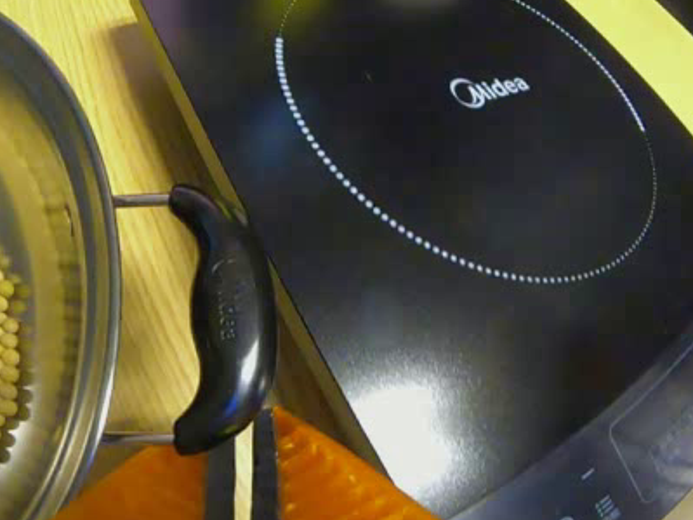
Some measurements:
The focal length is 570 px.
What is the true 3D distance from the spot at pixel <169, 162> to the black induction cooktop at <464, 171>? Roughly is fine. Around 123 mm
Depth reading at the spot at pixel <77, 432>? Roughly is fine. Around 114 mm
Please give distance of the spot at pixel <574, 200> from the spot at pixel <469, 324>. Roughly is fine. Around 82 mm
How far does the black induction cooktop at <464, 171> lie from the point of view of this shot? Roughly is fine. Around 205 mm
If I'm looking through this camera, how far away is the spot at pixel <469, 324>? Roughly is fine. Around 180 mm
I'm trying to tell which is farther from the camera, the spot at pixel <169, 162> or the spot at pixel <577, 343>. The spot at pixel <169, 162>
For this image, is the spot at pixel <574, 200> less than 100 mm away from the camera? No
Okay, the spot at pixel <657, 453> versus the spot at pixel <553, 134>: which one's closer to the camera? The spot at pixel <657, 453>
